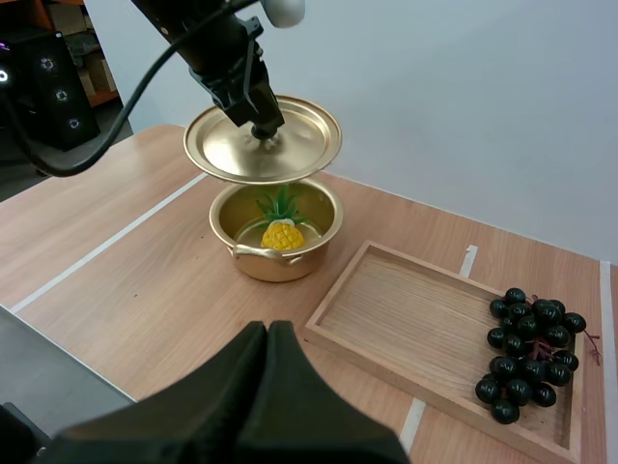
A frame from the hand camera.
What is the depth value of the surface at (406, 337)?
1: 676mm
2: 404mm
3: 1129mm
2

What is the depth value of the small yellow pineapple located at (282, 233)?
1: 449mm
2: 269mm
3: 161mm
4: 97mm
1

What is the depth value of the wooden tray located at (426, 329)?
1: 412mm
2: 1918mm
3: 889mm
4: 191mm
1

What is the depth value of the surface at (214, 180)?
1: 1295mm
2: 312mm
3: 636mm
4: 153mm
3

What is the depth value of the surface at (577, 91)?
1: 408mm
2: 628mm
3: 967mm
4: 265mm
1

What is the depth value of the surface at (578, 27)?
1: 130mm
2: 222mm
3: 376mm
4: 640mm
3

